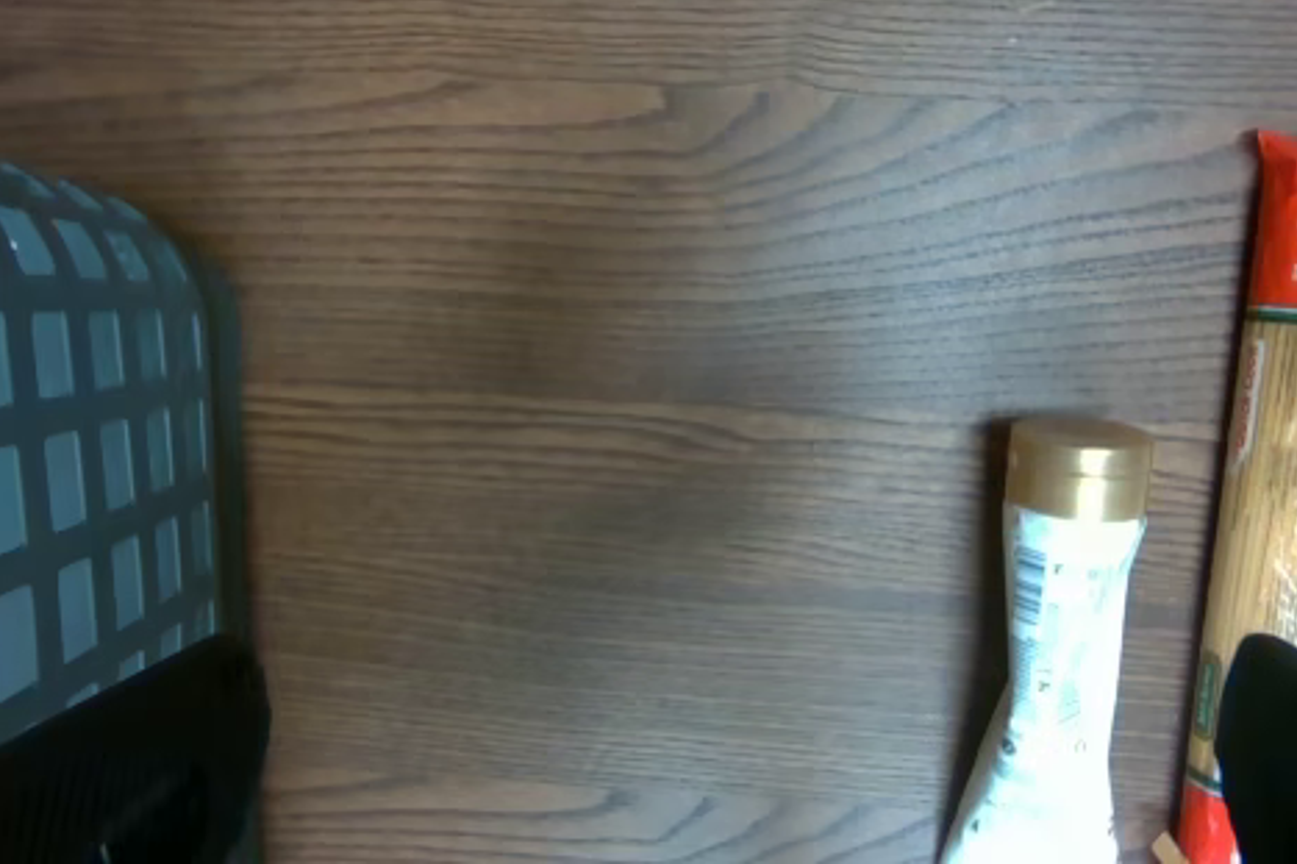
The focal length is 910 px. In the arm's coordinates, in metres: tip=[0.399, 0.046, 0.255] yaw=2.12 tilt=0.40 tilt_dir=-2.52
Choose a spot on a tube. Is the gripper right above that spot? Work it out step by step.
Tube: pixel (1037, 807)
Going straight down, the gripper lands at: (748, 409)
Error right in the picture: about 0.106 m
Error up in the picture: about -0.137 m
Picture right, in the arm's axes = (cos(yaw), sin(yaw)) = (cos(2.12), sin(2.12)) = (-0.522, 0.853)
Picture up, in the arm's axes = (-sin(yaw), cos(yaw)) = (-0.853, -0.522)
Move = error right * picture right + error up * picture up = 0.106 * (-0.522, 0.853) + (-0.137) * (-0.853, -0.522) = (0.062, 0.162) m
Goal = tip + move = (0.399, 0.046) + (0.062, 0.162) = (0.461, 0.208) m
Length of the move = sqrt(0.062^2 + 0.162^2) = 0.173 m
Lined up (within 0.02 m)? 0.173 >= 0.02, so no
